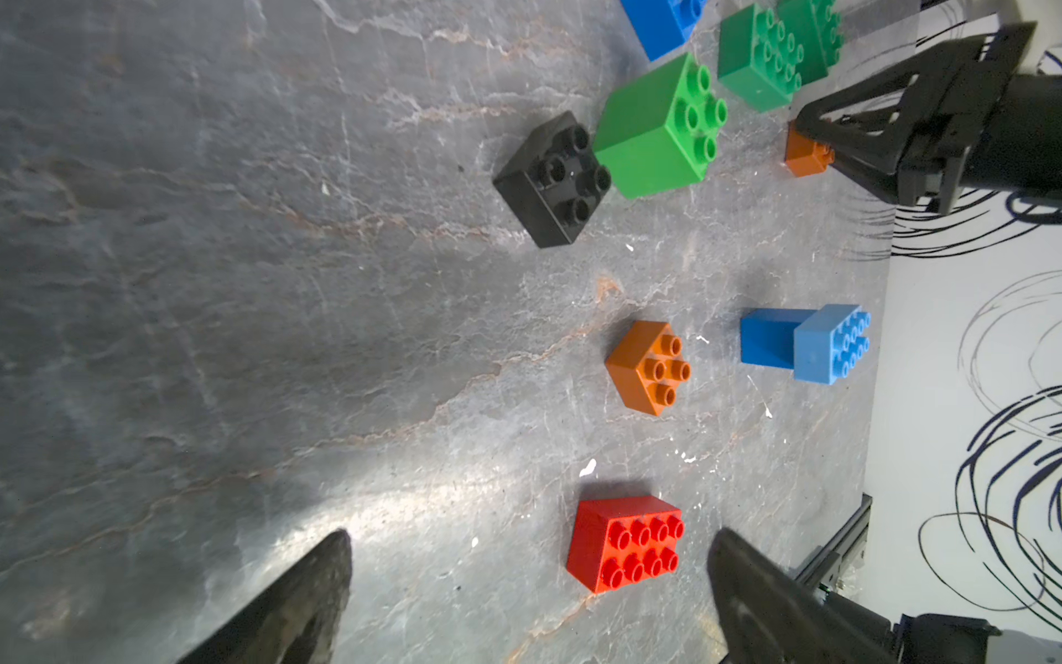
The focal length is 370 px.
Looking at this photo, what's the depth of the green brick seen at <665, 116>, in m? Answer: Roughly 0.136m
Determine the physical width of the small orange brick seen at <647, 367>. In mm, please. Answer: Roughly 36mm
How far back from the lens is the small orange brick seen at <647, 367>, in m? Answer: Roughly 0.170m
